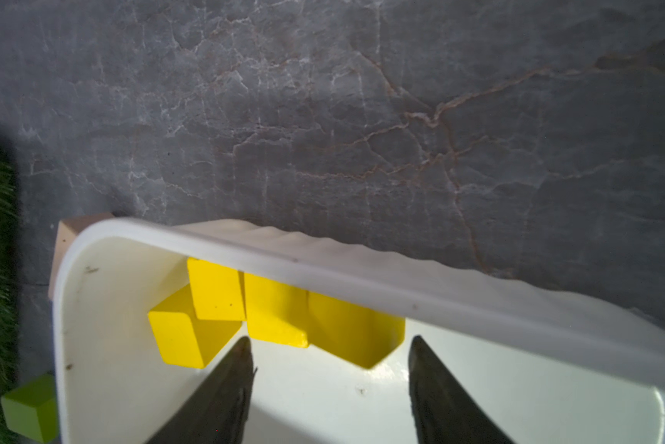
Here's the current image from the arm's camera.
Prompt: For a straight-on approach to the green block @ x=29, y=402, what lateral and vertical repositioning does the gripper need first? Roughly is fine.
Response: left: 25 cm, down: 14 cm

Prompt: tcp to the green block @ x=29, y=402 along the approach axis, how far
Roughly is fine.
Response: 6 cm

